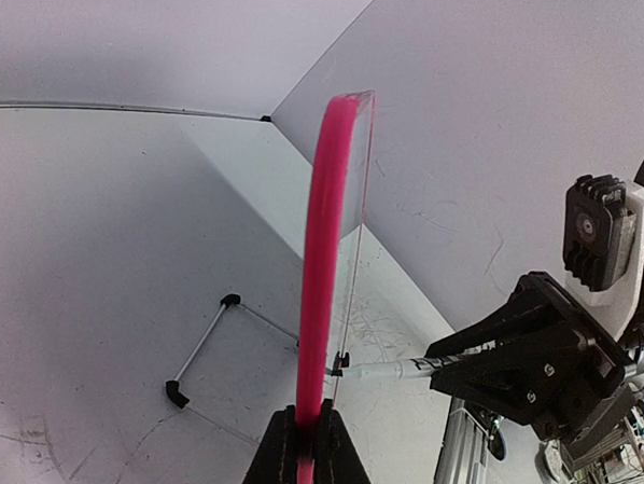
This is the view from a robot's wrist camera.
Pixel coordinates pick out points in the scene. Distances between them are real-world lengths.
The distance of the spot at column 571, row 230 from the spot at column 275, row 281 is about 38.6 centimetres.
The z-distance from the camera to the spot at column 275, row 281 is 49.1 centimetres.
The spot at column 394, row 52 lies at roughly 78.2 centimetres from the camera.
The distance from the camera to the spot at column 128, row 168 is 43.0 centimetres.
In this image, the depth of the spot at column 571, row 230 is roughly 16.2 centimetres.
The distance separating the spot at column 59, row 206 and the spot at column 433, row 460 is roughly 57.4 centimetres.
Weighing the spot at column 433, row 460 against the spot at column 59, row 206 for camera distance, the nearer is the spot at column 59, row 206.
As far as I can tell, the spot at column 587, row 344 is 15.4 centimetres from the camera.
